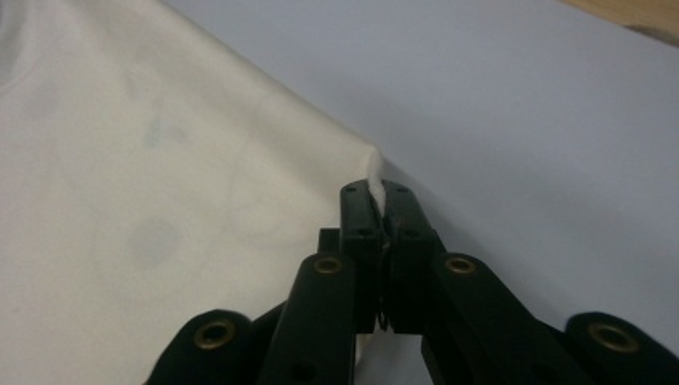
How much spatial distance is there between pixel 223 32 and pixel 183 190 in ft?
0.320

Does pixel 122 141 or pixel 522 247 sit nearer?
pixel 522 247

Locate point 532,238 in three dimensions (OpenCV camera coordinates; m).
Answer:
(0.069, 0.017, 0.124)

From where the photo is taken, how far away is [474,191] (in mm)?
134

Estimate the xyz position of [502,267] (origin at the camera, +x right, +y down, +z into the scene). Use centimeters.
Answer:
(5.7, 2.6, 12.1)

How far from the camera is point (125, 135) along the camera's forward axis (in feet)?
0.544

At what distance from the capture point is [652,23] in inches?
7.58

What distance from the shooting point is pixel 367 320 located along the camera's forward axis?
0.080 meters

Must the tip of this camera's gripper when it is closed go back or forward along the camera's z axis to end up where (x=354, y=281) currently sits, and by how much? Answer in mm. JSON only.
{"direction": "back", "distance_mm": 45}

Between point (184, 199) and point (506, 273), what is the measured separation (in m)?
0.128

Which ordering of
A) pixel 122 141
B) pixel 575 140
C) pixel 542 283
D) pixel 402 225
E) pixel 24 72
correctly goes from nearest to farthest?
1. pixel 402 225
2. pixel 542 283
3. pixel 575 140
4. pixel 122 141
5. pixel 24 72

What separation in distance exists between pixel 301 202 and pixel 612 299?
4.21 inches

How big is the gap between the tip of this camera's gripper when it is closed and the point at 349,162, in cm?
2.1

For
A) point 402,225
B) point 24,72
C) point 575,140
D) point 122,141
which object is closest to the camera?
point 402,225

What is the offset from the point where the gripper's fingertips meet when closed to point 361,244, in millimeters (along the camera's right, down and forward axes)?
(-4, 5, -35)

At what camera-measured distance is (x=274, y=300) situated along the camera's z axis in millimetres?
107

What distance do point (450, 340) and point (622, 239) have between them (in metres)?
0.098

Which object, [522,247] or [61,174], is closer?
[522,247]

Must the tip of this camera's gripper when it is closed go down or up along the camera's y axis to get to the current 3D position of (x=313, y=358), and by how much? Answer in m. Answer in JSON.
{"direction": "down", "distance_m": 0.018}

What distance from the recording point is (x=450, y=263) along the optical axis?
0.235ft

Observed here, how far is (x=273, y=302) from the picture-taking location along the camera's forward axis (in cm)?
10.7

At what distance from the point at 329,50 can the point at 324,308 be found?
0.488ft

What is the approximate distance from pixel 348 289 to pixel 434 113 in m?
0.109

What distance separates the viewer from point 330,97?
0.533 feet

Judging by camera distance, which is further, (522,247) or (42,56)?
(42,56)

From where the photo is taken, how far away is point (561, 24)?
17.0cm

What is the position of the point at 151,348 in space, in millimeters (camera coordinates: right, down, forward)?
(-65, 55, 120)
